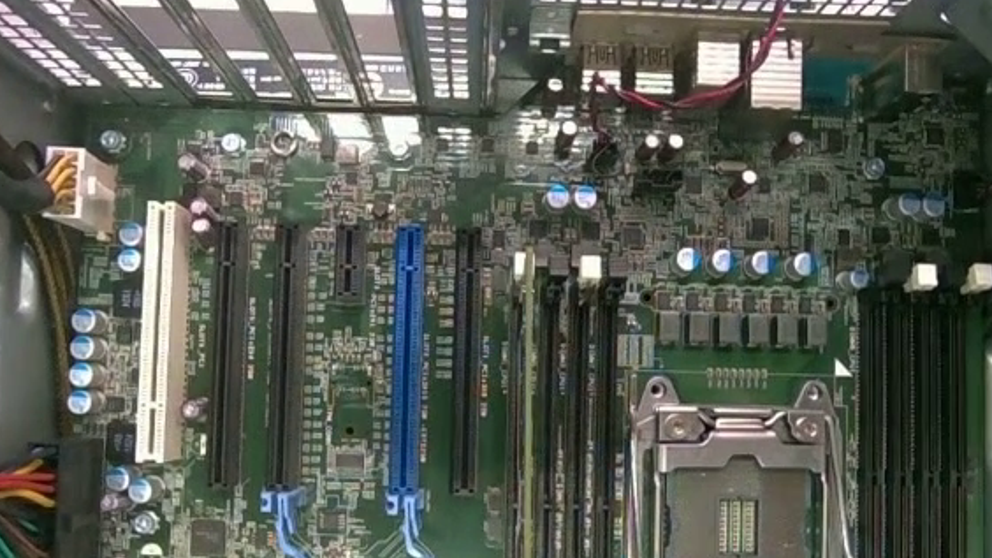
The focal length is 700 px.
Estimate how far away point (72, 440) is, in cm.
22.1
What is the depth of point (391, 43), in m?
0.199
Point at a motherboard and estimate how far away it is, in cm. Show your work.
Position in the image: (542, 352)
Endpoints: (107, 442), (981, 435)
Apparent size = sqrt((981 - 107)^2 + (442 - 435)^2) = 874 px
True size ≈ 30.6 cm
Depth = focal length * true size / apparent size = 700 * 30.6 / 874 = 24.5 cm
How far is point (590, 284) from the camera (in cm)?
23.2
